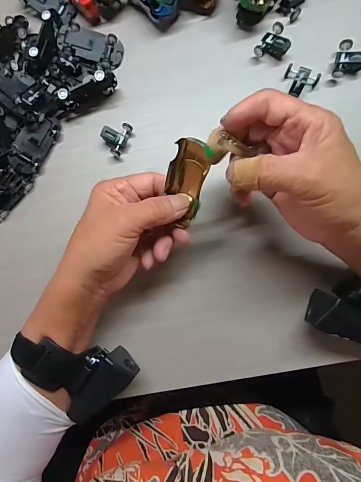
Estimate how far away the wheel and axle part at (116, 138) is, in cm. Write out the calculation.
Edges: (125, 122), (117, 159)
Real span ≈ 3.7 cm
Apparent span = √((125 − 117)² + (159 − 122)²) = 38 px
Focal length ≈ 310 px
Distance = focal length × real span ÷ apparent span = 310 × 3.7 ÷ 38 = 30.2 cm
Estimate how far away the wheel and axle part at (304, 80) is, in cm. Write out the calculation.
Edges: (284, 74), (314, 88)
Real span ≈ 3.1 cm
Apparent span = √((314 − 284)² + (88 − 74)²) = 33 px
Distance = focal length × real span ÷ apparent span = 310 × 3.1 ÷ 33 = 29.1 cm
